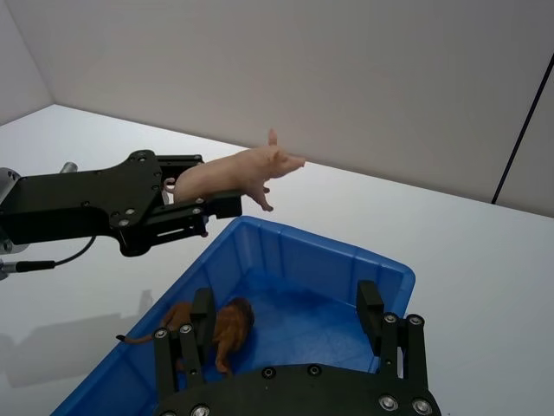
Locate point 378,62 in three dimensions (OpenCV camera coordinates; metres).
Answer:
(0.128, -0.181, 0.423)

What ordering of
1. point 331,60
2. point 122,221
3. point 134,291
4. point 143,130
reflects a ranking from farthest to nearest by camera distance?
point 143,130, point 331,60, point 134,291, point 122,221

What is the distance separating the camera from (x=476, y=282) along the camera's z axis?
352 millimetres

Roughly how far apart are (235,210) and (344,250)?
123 millimetres

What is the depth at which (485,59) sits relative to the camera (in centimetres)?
36.5

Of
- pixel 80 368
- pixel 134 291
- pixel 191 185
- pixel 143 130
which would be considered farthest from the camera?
pixel 143 130

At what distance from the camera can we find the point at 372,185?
1.599 ft

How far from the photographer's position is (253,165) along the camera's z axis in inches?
8.91

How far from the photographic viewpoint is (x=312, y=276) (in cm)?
34.0

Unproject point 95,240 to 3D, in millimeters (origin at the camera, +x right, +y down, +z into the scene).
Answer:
(-239, 43, 450)

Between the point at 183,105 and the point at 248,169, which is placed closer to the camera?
the point at 248,169

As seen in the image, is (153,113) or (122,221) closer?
(122,221)

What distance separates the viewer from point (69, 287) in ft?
1.29

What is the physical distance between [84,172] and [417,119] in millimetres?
386

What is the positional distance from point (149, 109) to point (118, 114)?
4.47 inches

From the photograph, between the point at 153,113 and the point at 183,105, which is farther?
the point at 153,113

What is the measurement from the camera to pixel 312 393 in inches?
4.10

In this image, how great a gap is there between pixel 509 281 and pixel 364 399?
329mm

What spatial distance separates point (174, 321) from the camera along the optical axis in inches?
10.65

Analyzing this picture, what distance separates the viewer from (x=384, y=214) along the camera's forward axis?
0.44 metres

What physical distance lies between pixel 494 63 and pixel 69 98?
862mm

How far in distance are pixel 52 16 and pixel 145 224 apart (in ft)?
2.32

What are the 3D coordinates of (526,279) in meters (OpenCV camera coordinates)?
(0.259, 0.074, 0.349)
